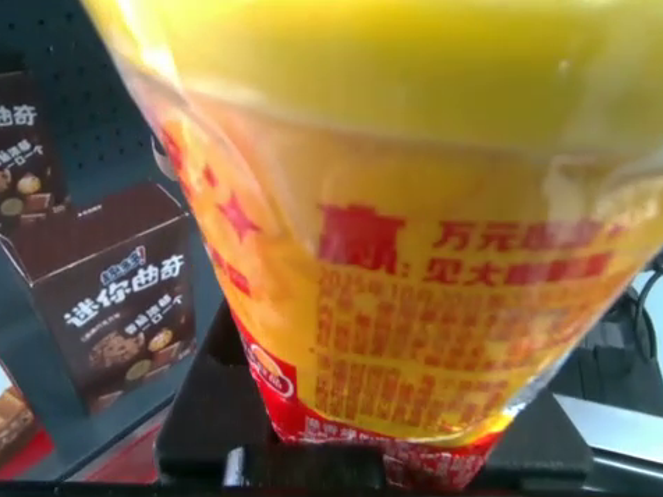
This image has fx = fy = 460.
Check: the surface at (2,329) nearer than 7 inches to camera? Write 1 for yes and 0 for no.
0
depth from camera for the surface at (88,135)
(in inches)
approximately 17.2 inches
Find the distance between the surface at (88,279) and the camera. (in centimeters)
approximately 21.4 centimeters
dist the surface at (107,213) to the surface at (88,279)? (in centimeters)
approximately 3.7 centimeters
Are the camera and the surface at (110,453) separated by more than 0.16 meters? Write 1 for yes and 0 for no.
1
